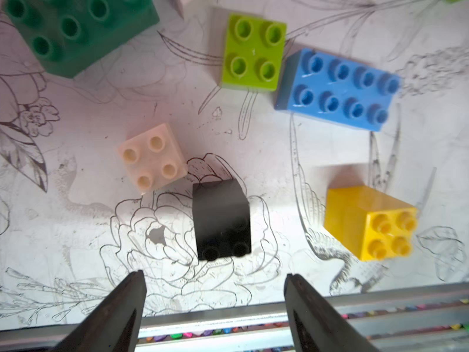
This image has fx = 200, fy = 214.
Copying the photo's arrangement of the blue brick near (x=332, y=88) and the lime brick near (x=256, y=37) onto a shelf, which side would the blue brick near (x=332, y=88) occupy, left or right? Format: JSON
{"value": "right"}

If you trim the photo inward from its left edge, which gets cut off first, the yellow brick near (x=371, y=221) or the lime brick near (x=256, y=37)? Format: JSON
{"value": "the lime brick"}

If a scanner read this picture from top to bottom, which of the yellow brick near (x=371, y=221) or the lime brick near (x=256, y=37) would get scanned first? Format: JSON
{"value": "the lime brick"}

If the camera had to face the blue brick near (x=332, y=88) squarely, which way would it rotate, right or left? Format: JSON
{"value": "right"}

